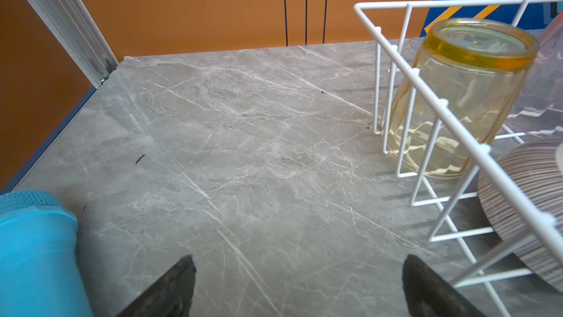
Viewed through the wrist-mounted camera, the dish rack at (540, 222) is displaced vertically from the gripper's boresight by 4.1 cm up.
To line the gripper up with the dish rack, it needs to move 7.1 cm right.
